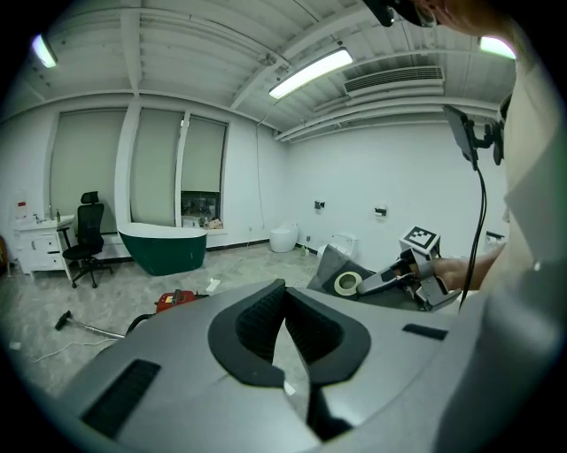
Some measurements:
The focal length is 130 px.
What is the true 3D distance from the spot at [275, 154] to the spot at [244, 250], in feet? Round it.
8 feet

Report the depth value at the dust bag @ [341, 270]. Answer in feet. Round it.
1 foot

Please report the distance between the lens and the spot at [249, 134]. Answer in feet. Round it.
8 feet

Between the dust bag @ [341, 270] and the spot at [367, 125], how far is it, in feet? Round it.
8 feet

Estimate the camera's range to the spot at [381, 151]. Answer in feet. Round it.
6 feet

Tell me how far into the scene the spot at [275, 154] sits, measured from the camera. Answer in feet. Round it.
10 feet

